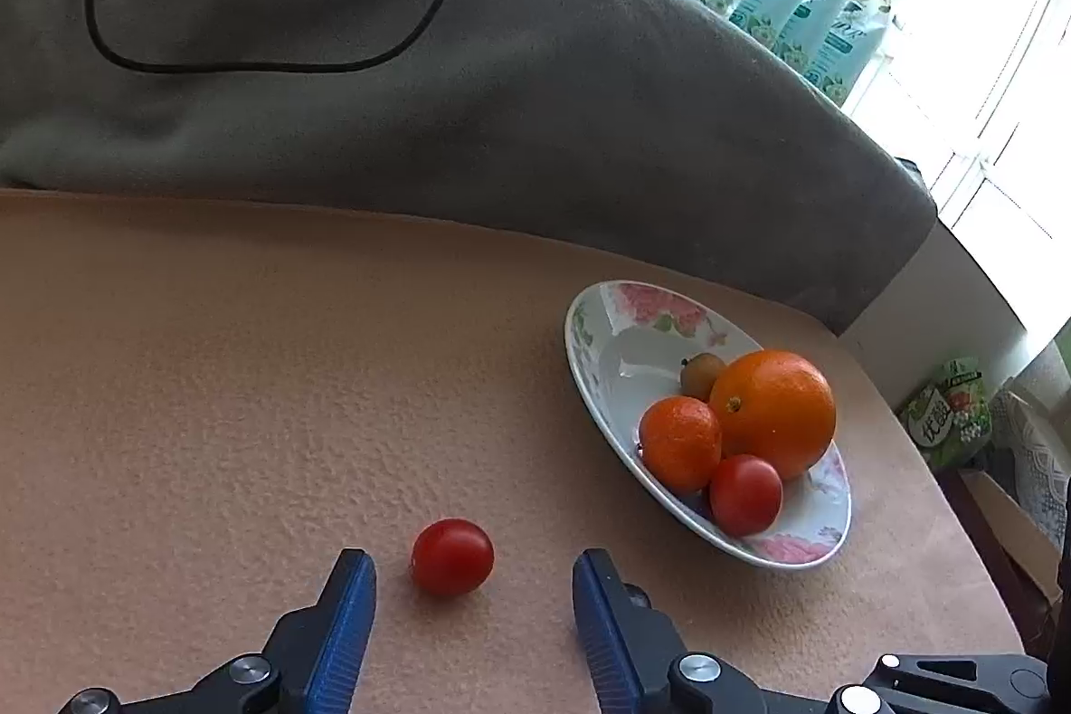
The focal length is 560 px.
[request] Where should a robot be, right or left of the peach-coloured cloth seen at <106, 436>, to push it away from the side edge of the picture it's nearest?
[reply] left
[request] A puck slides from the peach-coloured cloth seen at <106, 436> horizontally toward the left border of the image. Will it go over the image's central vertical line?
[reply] no
